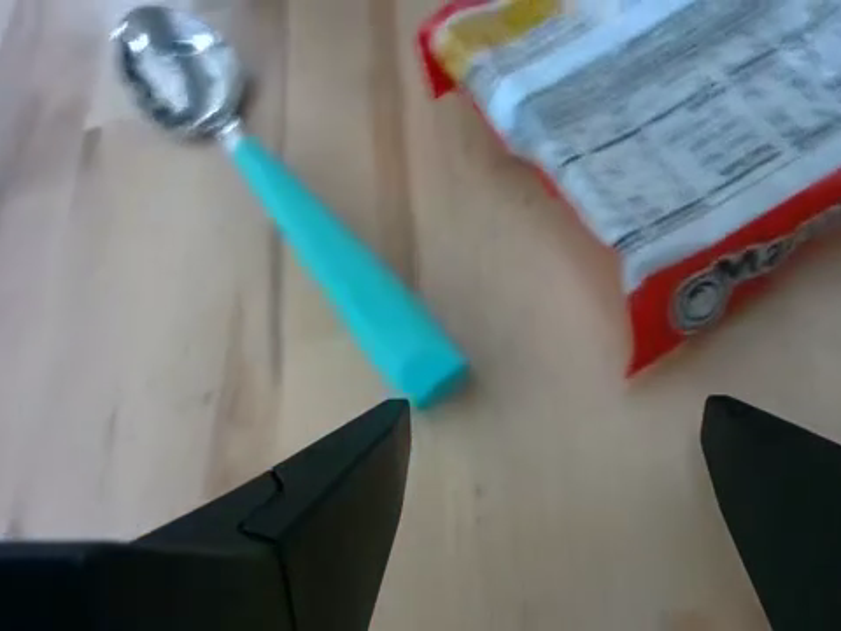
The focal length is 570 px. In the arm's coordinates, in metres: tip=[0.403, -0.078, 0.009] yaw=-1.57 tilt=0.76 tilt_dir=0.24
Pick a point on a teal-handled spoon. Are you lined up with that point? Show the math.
Teal-handled spoon: pixel (176, 60)
Spot straight below the gripper: (574, 442)
Gap right in the image ≈ -0.129 m
Gap up in the image ≈ 0.134 m
Image right, in the arm's axes = (cos(yaw), sin(yaw)) = (cos(-1.57), sin(-1.57)) = (0.001, -1.000)
Image up, in the arm's axes = (-sin(yaw), cos(yaw)) = (1.000, 0.001)
Move = gap right × image right + gap up × image up = -0.129 × (0.001, -1.000) + 0.134 × (1.000, 0.001) = (0.134, 0.129) m
Goal = tip + move = (0.403, -0.078) + (0.134, 0.129) = (0.537, 0.051) m
Distance to move = √(0.134² + 0.129²) = 0.186 m
Lined up (within 0.02 m)? 0.186 ≥ 0.02, so no
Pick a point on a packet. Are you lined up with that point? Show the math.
Packet: pixel (717, 120)
Spot straight below the gripper: (574, 442)
Gap right in the image ≈ 0.038 m
Gap up in the image ≈ 0.063 m
Image right, in the arm's axes = (cos(yaw), sin(yaw)) = (cos(-1.57), sin(-1.57)) = (0.001, -1.000)
Image up, in the arm's axes = (-sin(yaw), cos(yaw)) = (1.000, 0.001)
Move = gap right × image right + gap up × image up = 0.038 × (0.001, -1.000) + 0.063 × (1.000, 0.001) = (0.063, -0.038) m
Goal = tip + move = (0.403, -0.078) + (0.063, -0.038) = (0.466, -0.116) m
Distance to move = √(0.063² + (-0.038)²) = 0.074 m
Lined up (within 0.02 m)? 0.074 ≥ 0.02, so no
